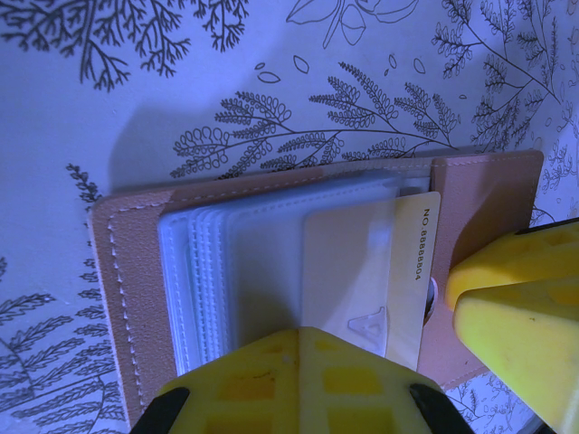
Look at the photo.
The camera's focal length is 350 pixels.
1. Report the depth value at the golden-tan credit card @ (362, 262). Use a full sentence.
Looking through the camera, the golden-tan credit card @ (362, 262) is about 10.1 centimeters away.
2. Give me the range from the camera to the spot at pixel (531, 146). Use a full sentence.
The camera sees the spot at pixel (531, 146) at a depth of 17.7 centimeters.
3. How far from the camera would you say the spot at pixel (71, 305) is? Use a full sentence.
In camera coordinates, the spot at pixel (71, 305) has a depth of 7.4 centimeters.
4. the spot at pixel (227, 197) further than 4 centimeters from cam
Yes.
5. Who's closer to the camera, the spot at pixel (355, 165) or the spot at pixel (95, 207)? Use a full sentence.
Weighing the spot at pixel (355, 165) against the spot at pixel (95, 207) for camera distance, the nearer is the spot at pixel (95, 207).
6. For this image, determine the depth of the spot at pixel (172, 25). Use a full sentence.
Measured from the camera, the spot at pixel (172, 25) is 7.1 centimeters away.
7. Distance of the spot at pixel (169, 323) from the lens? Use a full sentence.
The camera is separated from the spot at pixel (169, 323) by 8.4 centimeters.
